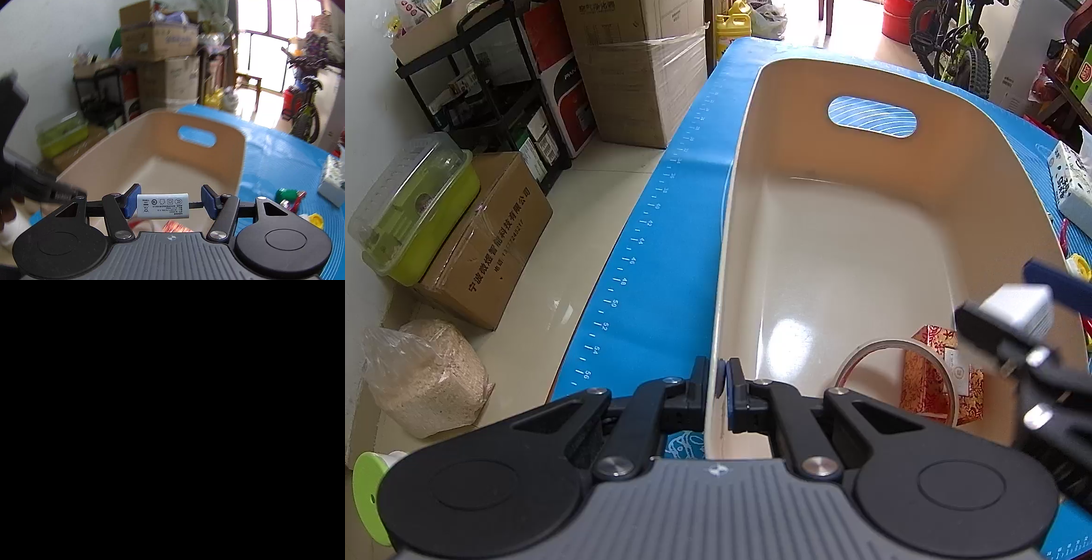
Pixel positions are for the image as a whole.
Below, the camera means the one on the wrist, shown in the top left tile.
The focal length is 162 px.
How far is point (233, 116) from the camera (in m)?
0.560
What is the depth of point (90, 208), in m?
0.082
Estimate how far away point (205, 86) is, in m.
1.414
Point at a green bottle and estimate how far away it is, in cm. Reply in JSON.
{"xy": [286, 194], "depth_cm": 25.7}
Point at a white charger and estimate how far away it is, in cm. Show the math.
Position in the image: (163, 206)
Edges: (136, 207), (189, 206)
Span in pixels = √((189 - 136)² + (207 - 206)²) = 53 px
Physical span ≈ 4.0 cm
Depth = focal length × physical span / span in pixels = 162 × 4.0 / 53 = 12.2 cm
